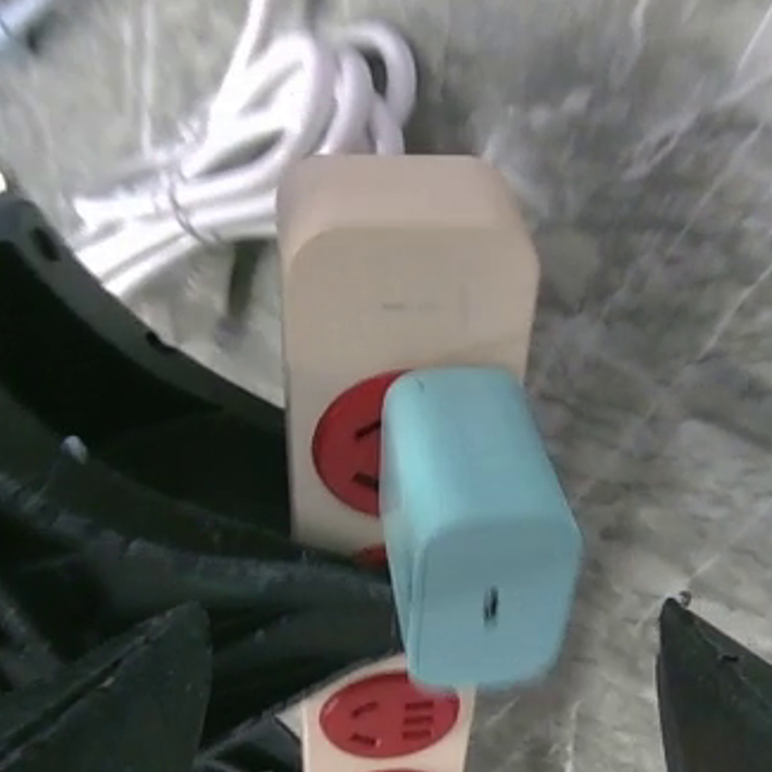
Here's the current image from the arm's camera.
Operator: If this photo were turned upside down, which would then appear lower in it: the white socket strip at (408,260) or the light blue plug? Format: JSON
Robot: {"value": "the white socket strip"}
Operator: Sweeping your gaze up the frame from its lower edge, which would you notice first, the light blue plug or the white socket strip? Format: JSON
Robot: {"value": "the light blue plug"}
